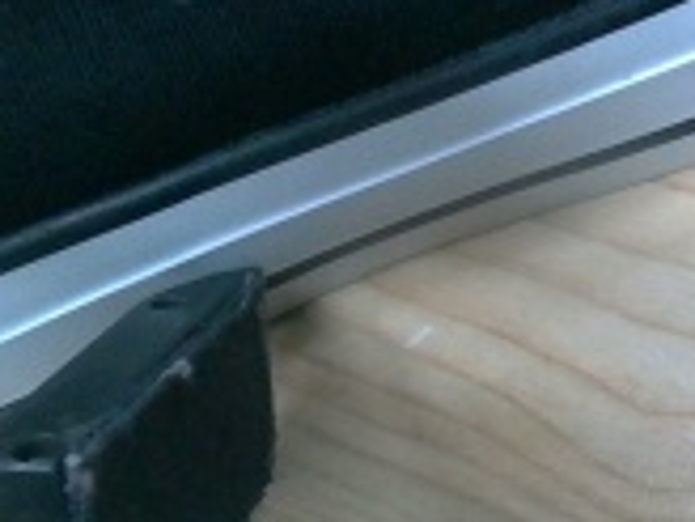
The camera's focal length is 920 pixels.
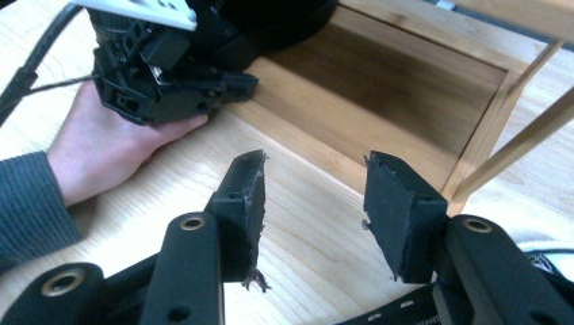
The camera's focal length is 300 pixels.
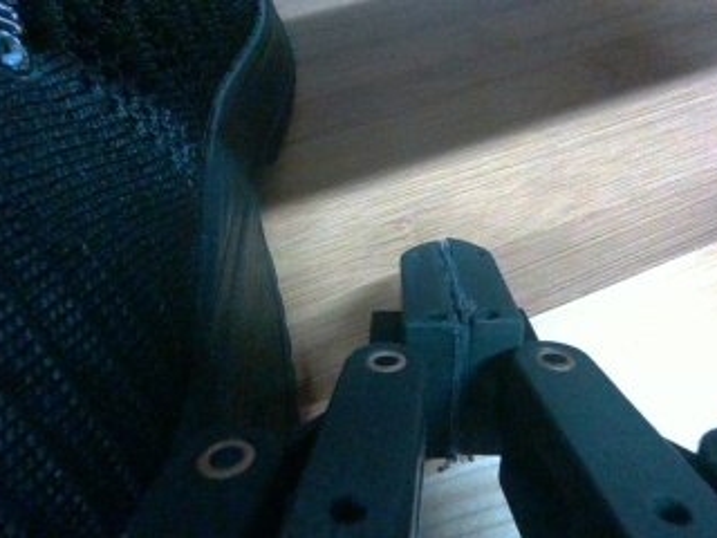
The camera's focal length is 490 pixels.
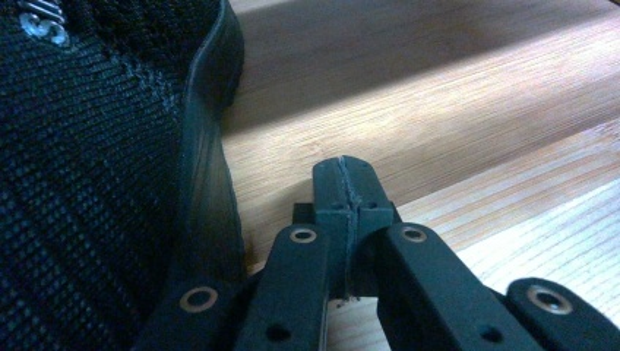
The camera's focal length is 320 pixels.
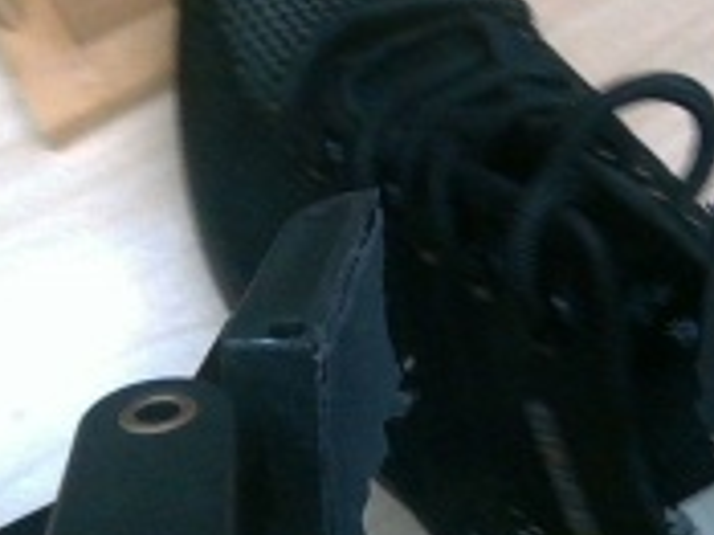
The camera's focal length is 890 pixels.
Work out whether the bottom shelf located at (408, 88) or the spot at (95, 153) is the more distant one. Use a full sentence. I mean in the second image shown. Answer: For the bottom shelf located at (408, 88) versus the spot at (95, 153), the deeper object is the bottom shelf located at (408, 88).
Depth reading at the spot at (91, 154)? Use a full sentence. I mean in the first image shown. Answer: The z-distance from the camera to the spot at (91, 154) is 3.3 in.
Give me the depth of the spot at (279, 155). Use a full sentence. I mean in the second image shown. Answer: The spot at (279, 155) is at a depth of 11.2 in.
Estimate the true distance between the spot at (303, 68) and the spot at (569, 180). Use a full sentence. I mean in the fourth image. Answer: As the crow flies, the spot at (303, 68) to the spot at (569, 180) is 4.9 in.
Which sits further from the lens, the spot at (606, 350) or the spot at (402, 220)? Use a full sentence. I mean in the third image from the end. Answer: Of the spot at (402, 220) and the spot at (606, 350), the one sitting further away is the spot at (402, 220).
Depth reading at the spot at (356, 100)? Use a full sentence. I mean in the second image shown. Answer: From the look of it, the spot at (356, 100) is 12.0 in from the camera.
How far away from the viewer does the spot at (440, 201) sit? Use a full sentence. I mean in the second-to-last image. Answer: In camera coordinates, the spot at (440, 201) has a depth of 4.7 in.
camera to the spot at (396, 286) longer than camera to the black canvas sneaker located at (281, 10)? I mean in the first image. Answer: Yes
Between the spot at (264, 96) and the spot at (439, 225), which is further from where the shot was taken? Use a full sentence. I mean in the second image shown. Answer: Measured from the camera, the farther of the spot at (439, 225) and the spot at (264, 96) is the spot at (264, 96).
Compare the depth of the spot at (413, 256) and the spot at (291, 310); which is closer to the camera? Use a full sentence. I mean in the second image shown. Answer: Of the spot at (413, 256) and the spot at (291, 310), the one in front from the camera's view is the spot at (413, 256).
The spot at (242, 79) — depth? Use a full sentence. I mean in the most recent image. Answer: The camera's distance to the spot at (242, 79) comes out to 8.2 in.
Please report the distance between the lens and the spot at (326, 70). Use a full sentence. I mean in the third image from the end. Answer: The depth at the spot at (326, 70) is 6.9 in.
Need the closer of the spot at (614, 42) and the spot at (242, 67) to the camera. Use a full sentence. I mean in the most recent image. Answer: Looking at the spot at (614, 42) and the spot at (242, 67), the camera sits closer to the spot at (242, 67).
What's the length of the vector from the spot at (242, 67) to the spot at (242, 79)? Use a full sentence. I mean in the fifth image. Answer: The segment joining the spot at (242, 67) and the spot at (242, 79) has a length of 0.1 in.
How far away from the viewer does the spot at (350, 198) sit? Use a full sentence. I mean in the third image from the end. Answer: The spot at (350, 198) has a depth from the camera of 5.5 in.
